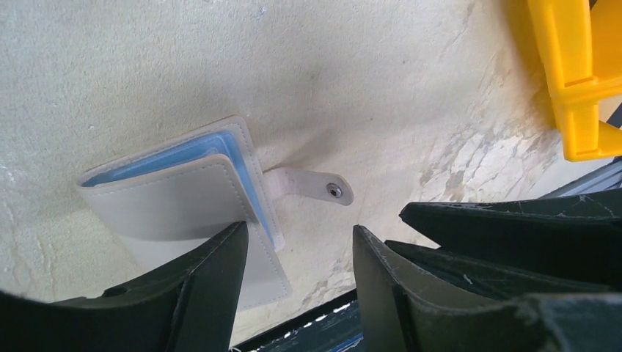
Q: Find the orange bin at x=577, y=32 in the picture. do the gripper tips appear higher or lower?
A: In the picture, the gripper tips appear lower than the orange bin at x=577, y=32.
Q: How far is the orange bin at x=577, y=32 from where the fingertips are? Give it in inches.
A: Around 9.2 inches, I'd say.
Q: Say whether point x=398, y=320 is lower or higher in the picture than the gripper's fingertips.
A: In the picture, point x=398, y=320 appears lower than the gripper's fingertips.
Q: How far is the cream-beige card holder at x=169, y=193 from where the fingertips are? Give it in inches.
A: Around 2.3 inches, I'd say.
